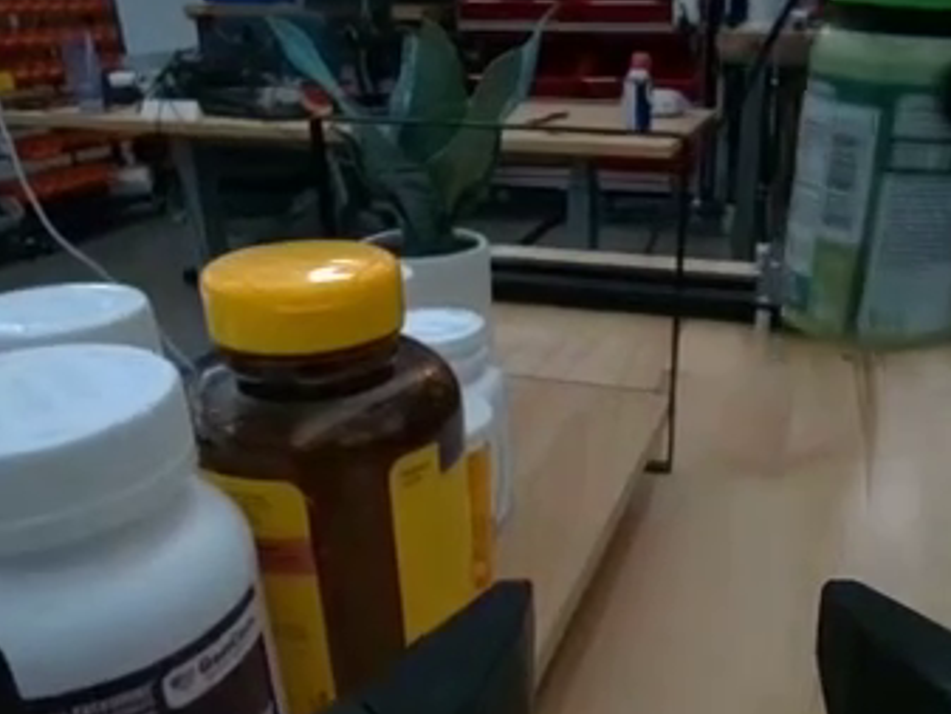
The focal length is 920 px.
- Would you mind estimating how wide the yellow cap is, in cm? Number only.
= 4.4
- I want to know how far the small white bottle at pixel (69, 311) is from the camera. Answer in cm. Number only.
= 24.8
- From where this photo was taken, how far away is the yellow cap, in cm? Number only.
= 20.3
